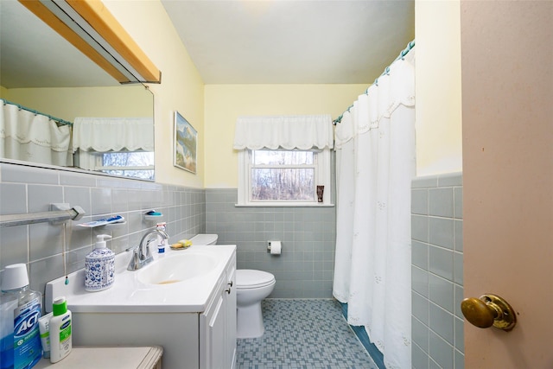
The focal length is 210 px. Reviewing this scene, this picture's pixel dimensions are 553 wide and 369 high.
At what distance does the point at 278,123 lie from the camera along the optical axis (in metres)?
2.23

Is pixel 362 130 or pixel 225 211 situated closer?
pixel 362 130

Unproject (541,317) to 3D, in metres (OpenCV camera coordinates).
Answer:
(0.39, 0.20, 0.32)

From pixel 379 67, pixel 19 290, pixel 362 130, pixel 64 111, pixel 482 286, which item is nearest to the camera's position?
pixel 482 286

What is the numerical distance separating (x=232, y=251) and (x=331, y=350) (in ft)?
3.47

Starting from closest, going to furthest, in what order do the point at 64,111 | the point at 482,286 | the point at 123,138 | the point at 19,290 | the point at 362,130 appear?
1. the point at 482,286
2. the point at 19,290
3. the point at 64,111
4. the point at 123,138
5. the point at 362,130

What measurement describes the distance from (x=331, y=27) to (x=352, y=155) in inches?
38.4

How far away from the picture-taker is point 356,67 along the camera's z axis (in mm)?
2029

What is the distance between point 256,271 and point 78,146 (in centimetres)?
154

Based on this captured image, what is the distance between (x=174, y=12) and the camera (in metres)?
1.41

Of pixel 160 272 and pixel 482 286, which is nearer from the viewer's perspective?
pixel 482 286

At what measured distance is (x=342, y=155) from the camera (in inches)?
78.9

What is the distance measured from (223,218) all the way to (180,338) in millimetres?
1668

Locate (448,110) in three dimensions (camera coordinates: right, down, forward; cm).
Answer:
(63, -27, 79)

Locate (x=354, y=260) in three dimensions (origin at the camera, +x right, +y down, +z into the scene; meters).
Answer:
(0.59, 0.57, 1.62)

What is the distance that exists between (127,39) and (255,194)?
1654mm

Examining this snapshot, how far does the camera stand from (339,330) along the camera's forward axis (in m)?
1.73

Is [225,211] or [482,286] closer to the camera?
[482,286]

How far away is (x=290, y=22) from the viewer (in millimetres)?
1486

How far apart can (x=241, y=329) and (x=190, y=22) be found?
228 centimetres

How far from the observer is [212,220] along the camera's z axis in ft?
7.41

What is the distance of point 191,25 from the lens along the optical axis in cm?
151

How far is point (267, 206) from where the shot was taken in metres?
2.25
